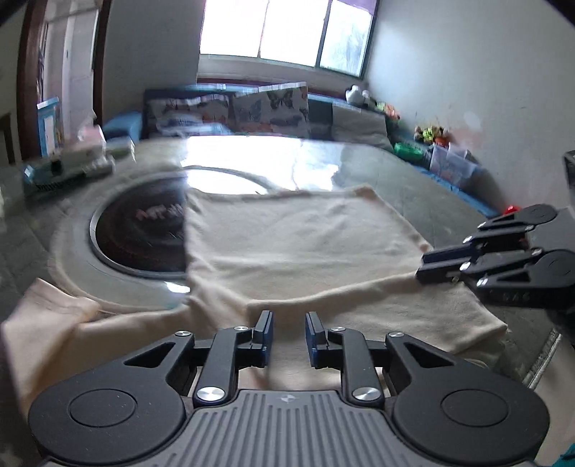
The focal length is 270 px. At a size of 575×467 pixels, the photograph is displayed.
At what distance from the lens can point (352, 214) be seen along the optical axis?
1.135 feet

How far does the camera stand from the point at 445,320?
0.699 feet

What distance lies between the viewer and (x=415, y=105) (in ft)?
7.303

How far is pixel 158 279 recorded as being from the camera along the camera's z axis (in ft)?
0.694

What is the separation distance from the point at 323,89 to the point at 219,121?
1.508 m

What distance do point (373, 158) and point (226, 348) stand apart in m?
0.670

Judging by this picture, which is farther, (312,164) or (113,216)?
(312,164)

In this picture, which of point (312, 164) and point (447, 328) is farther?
point (312, 164)

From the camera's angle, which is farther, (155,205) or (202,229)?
(155,205)

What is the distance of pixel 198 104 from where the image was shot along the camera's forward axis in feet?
5.290

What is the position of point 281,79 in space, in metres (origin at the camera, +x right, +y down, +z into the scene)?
(-0.083, -1.846, 2.424)

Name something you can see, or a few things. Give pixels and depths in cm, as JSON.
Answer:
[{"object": "dark inset circle", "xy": [144, 234], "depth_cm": 25.9}, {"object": "round table", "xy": [359, 169], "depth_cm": 54.2}]

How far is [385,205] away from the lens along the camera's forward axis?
14.77 inches

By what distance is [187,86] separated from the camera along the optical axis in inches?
64.65

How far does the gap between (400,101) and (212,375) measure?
3122 mm

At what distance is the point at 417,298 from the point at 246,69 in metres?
2.813

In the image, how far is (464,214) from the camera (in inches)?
18.34

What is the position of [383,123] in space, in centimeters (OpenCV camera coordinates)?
(90.2, -123.6, 224.1)
